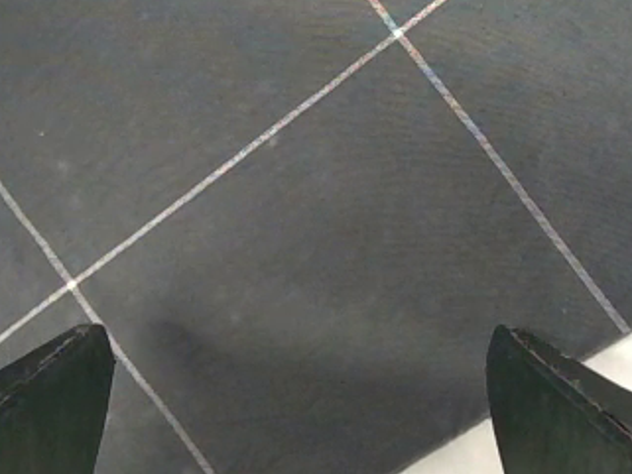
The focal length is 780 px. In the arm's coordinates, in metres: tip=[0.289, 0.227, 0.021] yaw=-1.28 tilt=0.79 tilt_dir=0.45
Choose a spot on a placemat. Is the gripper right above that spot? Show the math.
Placemat: pixel (164, 61)
Spot straight below the gripper: (308, 327)
Gap right in the image ≈ -0.030 m
Gap up in the image ≈ 0.057 m
Image right, in the arm's axes = (cos(yaw), sin(yaw)) = (cos(-1.28), sin(-1.28)) = (0.287, -0.958)
Image up, in the arm's axes = (-sin(yaw), cos(yaw)) = (0.958, 0.287)
Move = gap right * image right + gap up * image up = -0.030 * (0.287, -0.958) + 0.057 * (0.958, 0.287) = (0.046, 0.045) m
Goal = tip + move = (0.289, 0.227) + (0.046, 0.045) = (0.335, 0.272) m
Length of the move = sqrt(0.046^2 + 0.045^2) = 0.064 m
Lined up (within 0.02 m)? 0.064 >= 0.02, so no
